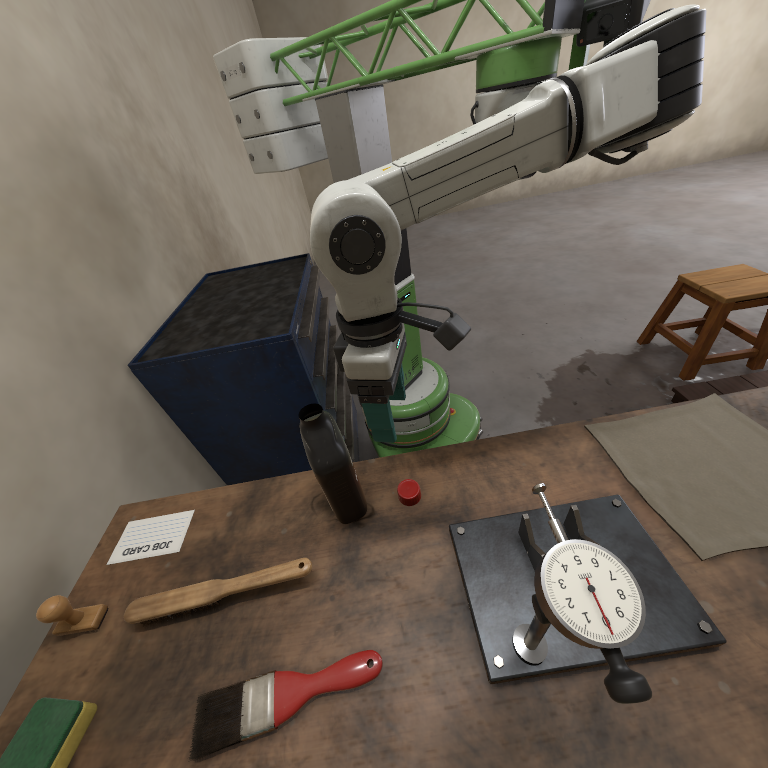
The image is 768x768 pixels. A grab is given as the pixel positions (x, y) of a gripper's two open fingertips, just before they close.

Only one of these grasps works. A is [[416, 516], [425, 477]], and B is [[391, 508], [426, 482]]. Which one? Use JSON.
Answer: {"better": "B", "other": "slips"}

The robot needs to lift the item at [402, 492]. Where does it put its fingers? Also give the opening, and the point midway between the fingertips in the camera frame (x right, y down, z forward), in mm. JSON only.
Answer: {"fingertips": [[393, 498], [426, 491]], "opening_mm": 59, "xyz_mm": [44, 189, 557]}

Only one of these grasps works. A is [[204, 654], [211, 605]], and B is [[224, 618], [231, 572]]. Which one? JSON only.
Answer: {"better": "B", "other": "finger_hits_object"}

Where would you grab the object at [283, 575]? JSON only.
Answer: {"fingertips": [[224, 614], [230, 576]]}

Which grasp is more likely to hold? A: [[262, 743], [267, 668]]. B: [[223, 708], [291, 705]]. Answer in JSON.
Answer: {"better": "A", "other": "too_narrow"}

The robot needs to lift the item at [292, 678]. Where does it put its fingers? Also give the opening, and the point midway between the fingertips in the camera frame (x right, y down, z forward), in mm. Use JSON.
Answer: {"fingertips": [[291, 658], [293, 734]], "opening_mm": 68, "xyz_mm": [-109, 368, 387]}

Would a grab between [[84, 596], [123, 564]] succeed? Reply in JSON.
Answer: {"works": false, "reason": "misses"}

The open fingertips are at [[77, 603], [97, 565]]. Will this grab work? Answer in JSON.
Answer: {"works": false, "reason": "finger_hits_object"}

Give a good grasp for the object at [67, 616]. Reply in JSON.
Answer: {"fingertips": [[49, 634], [73, 592]]}

